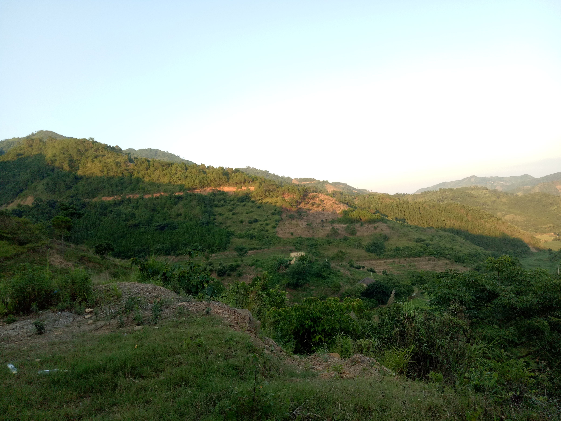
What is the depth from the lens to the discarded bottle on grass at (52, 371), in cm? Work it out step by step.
Opposite edges: (37, 372), (67, 370)
Physical size across the view ≈ 27.7 cm
Size in pixels = √((67 - 37)² + (372 - 370)²) = 30 px
Focal length ≈ 300 px
Distance = focal length · physical size / size in pixels = 300 · 27.7 / 30 = 277.0 cm
